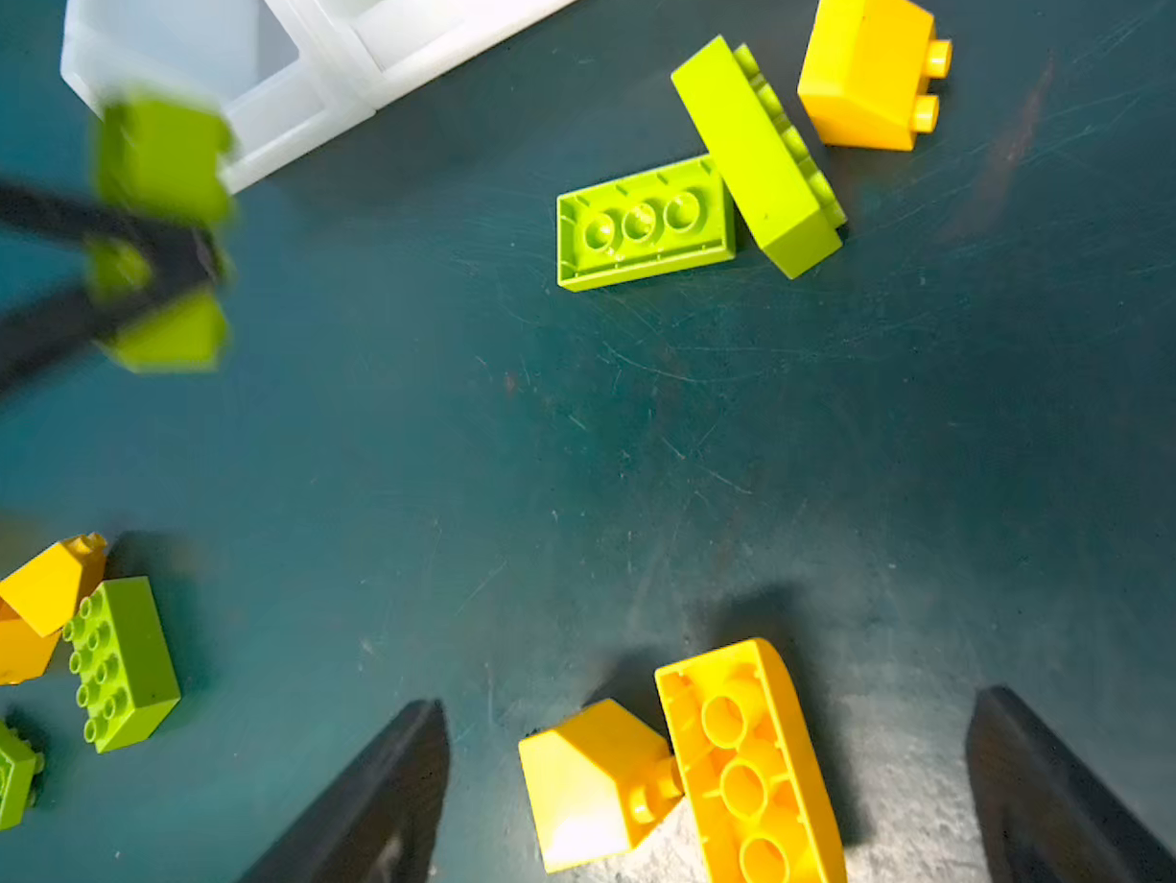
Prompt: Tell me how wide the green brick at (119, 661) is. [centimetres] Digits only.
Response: 4.3

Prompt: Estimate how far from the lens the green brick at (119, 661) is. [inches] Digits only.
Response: 11.5

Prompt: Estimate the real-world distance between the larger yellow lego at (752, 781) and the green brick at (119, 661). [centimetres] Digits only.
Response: 30.0

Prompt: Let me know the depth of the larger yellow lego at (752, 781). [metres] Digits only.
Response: 0.171

